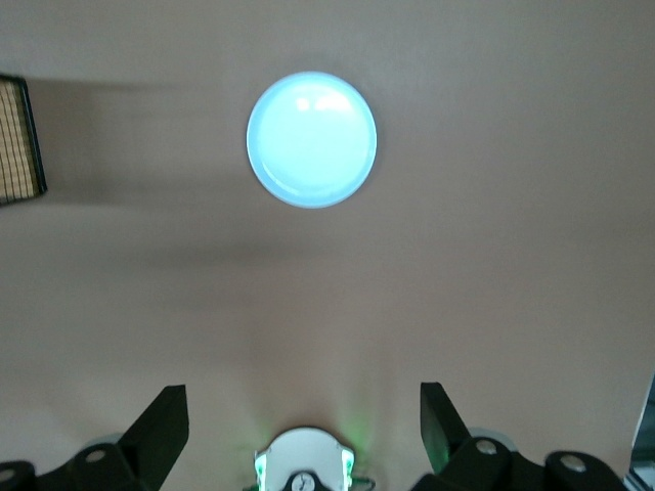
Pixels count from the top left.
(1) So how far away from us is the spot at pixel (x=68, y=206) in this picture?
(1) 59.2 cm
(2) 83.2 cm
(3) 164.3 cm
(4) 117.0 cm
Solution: 1
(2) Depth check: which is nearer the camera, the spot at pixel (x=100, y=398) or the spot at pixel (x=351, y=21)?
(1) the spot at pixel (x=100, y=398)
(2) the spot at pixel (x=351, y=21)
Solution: 2
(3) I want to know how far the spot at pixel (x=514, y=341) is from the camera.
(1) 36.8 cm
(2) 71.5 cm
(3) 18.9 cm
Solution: 2
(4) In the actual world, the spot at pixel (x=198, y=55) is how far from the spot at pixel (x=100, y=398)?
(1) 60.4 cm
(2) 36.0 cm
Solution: 1
